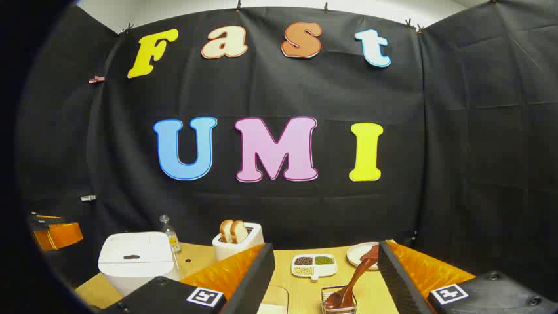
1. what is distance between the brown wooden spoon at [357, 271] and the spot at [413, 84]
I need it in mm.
1140 mm
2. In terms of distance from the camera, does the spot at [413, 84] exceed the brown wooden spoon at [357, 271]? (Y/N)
Y
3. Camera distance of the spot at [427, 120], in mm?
929 mm
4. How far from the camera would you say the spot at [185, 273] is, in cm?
60.2 cm
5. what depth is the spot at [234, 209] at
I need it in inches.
35.8 in
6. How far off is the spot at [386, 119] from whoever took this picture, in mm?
935 mm
